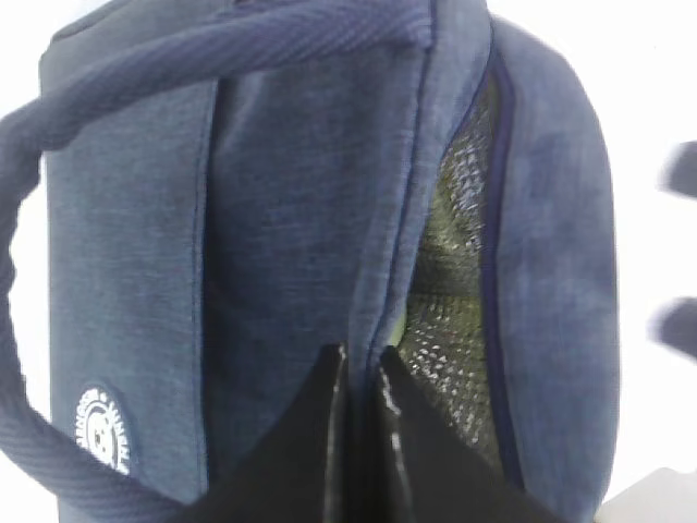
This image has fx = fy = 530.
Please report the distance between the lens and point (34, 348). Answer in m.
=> 0.263 metres, roughly.
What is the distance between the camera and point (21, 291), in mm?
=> Approximately 261 millimetres.
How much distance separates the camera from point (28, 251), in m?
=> Around 0.263 metres.
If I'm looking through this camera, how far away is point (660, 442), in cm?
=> It's 55.2 centimetres away.
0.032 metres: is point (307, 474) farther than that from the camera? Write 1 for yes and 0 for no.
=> 1
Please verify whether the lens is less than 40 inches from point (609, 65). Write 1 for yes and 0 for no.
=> 1
